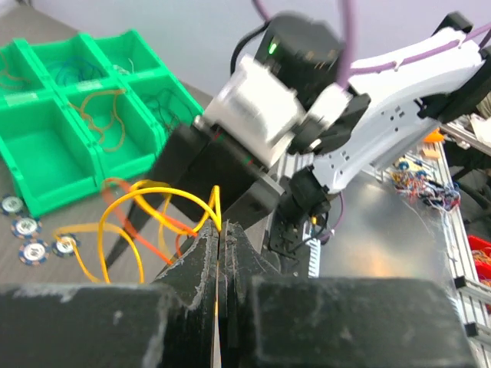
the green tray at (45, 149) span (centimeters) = 18
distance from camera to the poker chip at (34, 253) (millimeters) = 491
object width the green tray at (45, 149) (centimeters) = 12
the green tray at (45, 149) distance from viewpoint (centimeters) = 59
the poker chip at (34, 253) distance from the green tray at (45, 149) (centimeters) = 20
